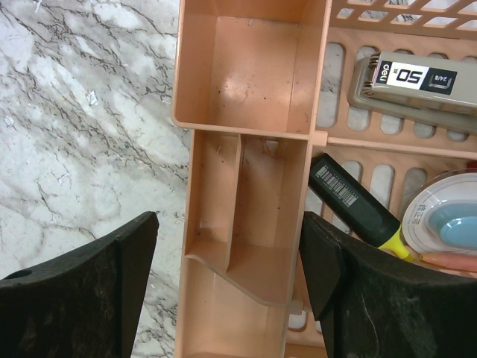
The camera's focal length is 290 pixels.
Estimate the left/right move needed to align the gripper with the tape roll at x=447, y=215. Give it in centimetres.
Should be 14.2 centimetres to the right.
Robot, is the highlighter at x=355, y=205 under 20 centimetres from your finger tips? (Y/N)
Y
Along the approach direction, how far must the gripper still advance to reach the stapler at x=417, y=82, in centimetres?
6.6 centimetres.
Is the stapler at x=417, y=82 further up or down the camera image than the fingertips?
In the camera image, the stapler at x=417, y=82 appears further up.
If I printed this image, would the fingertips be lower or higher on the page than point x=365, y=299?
In the image, the fingertips appear higher than point x=365, y=299.
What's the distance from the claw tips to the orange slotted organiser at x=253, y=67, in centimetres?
About 11.6 centimetres from the orange slotted organiser at x=253, y=67.
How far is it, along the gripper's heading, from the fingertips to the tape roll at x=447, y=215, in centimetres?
Roughly 1.9 centimetres ahead of the tips.
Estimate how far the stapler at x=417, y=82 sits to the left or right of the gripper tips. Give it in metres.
That's 0.109 metres to the right.
